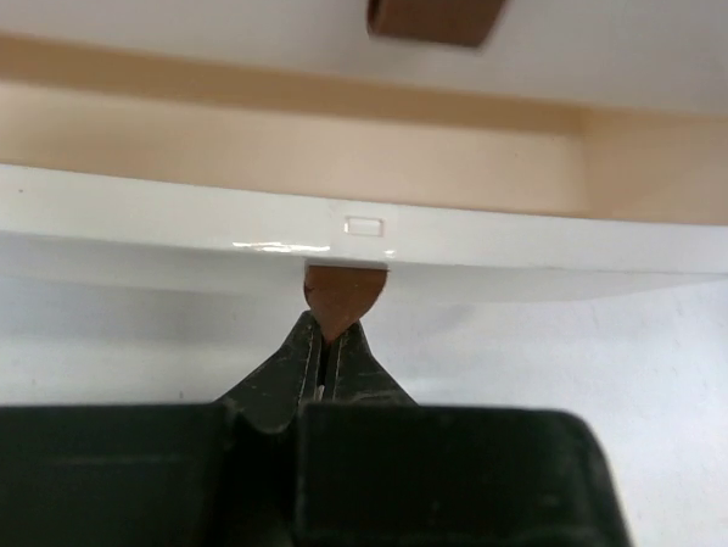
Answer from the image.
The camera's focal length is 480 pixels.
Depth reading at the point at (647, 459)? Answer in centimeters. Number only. 28.9
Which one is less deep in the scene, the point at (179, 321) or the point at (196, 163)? point at (196, 163)
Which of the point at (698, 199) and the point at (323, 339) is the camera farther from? point at (698, 199)
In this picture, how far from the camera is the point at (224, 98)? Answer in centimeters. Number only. 17.9
